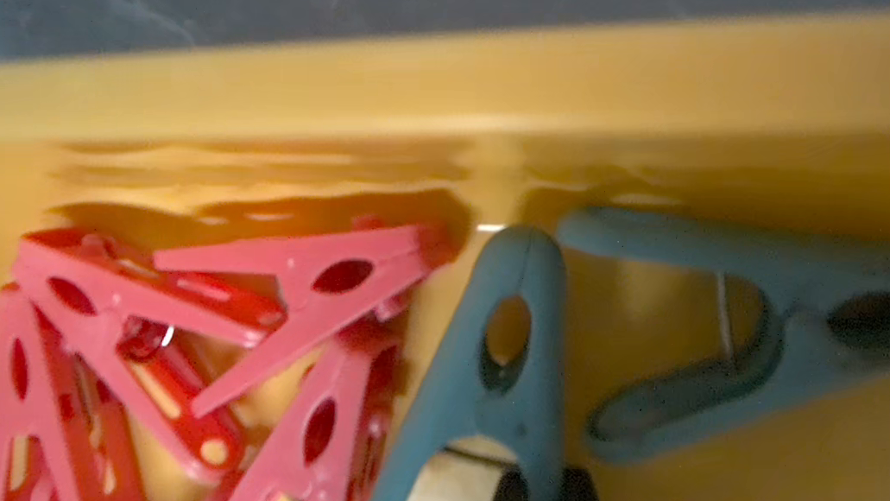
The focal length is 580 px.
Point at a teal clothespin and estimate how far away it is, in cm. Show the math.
Position in the image: (476, 396)
Edges: (411, 404), (563, 469)
Apparent size = sqrt((563 - 411)^2 + (469 - 404)^2) = 165 px
True size: about 2.5 cm
Distance = focal length * true size / apparent size = 580 * 2.5 / 165 = 8.8 cm
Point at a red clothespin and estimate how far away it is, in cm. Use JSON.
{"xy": [56, 414], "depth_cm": 10.8}
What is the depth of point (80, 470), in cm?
11.0
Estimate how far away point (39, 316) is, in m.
0.11
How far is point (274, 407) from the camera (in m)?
0.11
